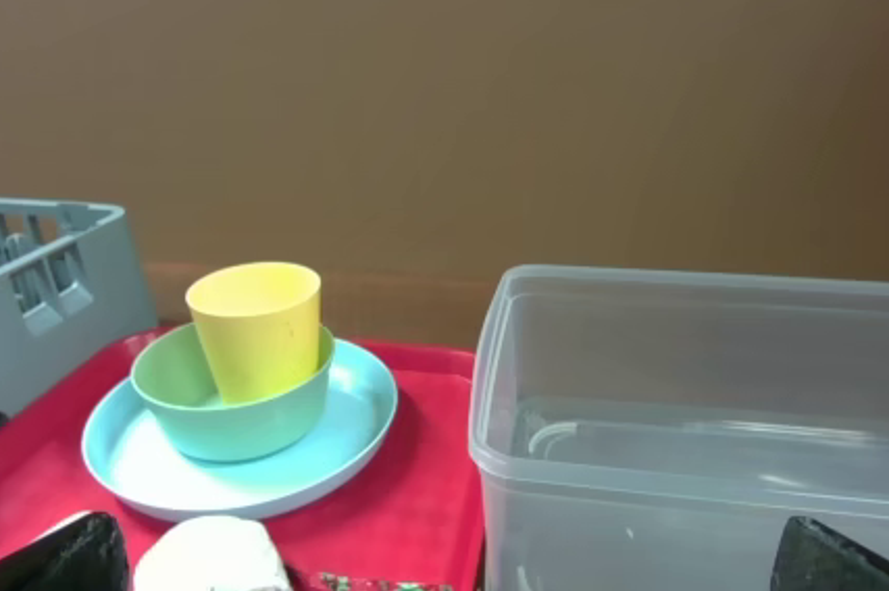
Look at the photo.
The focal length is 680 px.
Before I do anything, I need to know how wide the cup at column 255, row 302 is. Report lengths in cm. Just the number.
7.0

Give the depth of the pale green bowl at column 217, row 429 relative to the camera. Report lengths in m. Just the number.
0.361

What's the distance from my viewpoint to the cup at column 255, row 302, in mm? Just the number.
393

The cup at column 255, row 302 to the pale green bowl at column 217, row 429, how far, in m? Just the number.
0.076

